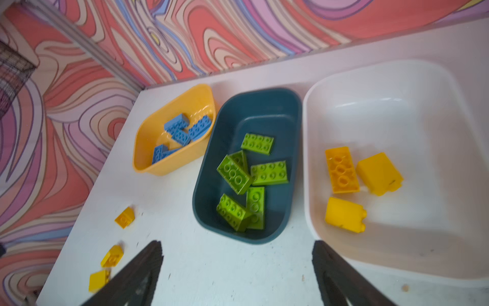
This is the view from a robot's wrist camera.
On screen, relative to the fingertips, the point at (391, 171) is higher.
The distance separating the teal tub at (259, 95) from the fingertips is 29 centimetres.
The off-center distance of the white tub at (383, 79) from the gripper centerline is 23 centimetres right.
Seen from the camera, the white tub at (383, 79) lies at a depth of 25 centimetres.
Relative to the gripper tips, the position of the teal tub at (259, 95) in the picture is higher.
